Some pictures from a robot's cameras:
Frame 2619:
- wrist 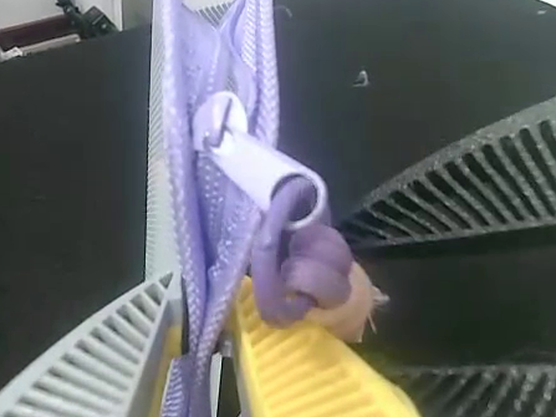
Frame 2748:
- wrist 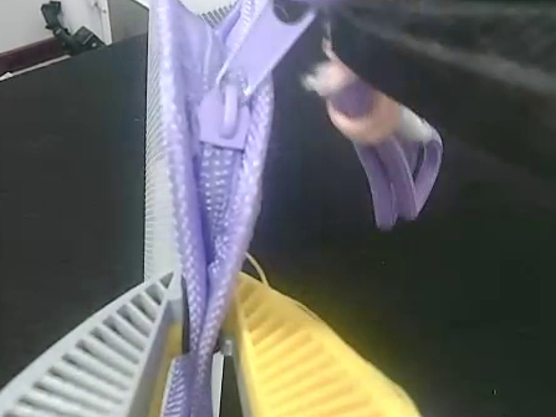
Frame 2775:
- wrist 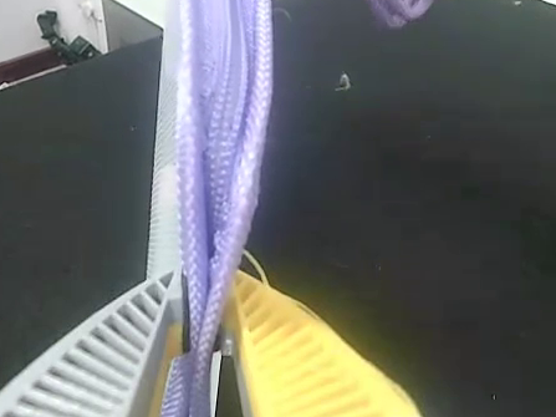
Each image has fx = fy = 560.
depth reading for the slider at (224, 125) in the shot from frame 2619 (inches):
4
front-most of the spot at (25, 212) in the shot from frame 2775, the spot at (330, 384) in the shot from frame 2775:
spot at (330, 384) in the shot from frame 2775
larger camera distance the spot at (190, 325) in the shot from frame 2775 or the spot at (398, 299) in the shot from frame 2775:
spot at (398, 299) in the shot from frame 2775
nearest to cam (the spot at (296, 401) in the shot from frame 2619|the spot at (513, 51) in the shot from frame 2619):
spot at (296, 401) in the shot from frame 2619
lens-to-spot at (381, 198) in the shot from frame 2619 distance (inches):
5
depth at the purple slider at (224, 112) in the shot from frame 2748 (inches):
5
